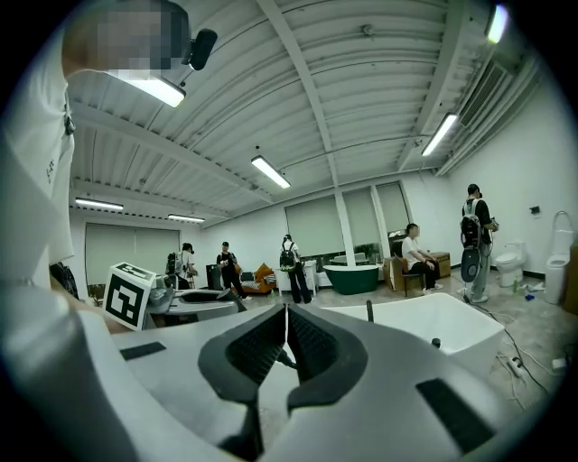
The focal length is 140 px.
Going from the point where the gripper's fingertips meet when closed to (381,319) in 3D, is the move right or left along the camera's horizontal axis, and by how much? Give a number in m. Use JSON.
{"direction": "right", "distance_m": 0.759}

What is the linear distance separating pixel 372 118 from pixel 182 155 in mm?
2739

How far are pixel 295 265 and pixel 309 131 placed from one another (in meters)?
2.295

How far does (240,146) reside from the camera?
5.858ft

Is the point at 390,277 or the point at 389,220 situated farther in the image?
the point at 389,220

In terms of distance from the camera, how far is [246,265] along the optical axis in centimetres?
421.1

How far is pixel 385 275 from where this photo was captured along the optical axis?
2.595 m

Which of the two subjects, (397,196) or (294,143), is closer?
(294,143)

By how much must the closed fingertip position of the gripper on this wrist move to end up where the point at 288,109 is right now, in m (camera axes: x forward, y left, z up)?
(1.200, 0.007, 1.563)

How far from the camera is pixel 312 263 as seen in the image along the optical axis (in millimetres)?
3336

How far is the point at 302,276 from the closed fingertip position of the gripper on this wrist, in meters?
2.673

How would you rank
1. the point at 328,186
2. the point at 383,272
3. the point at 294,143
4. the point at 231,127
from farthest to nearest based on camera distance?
the point at 328,186 > the point at 383,272 > the point at 294,143 > the point at 231,127

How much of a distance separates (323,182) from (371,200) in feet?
4.431

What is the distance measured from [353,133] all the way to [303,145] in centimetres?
83.5

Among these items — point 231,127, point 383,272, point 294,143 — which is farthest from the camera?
point 383,272

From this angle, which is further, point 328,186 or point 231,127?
point 328,186

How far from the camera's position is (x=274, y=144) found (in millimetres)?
1895

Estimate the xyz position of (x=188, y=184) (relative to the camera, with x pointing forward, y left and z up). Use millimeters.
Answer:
(2355, 2094, 1043)

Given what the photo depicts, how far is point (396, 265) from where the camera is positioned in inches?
86.51

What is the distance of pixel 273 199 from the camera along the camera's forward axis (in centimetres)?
374.3

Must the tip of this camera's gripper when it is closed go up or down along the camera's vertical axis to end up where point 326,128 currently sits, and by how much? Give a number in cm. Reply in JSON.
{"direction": "up", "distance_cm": 146.5}

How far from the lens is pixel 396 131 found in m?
1.629

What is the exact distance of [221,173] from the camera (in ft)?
7.038

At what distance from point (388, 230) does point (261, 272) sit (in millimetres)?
3486

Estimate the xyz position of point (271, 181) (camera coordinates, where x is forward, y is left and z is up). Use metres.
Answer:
(3.020, 0.423, 1.227)

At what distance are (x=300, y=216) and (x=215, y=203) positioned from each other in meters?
2.441

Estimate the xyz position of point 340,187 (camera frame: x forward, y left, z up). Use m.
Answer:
(3.417, -1.342, 1.273)
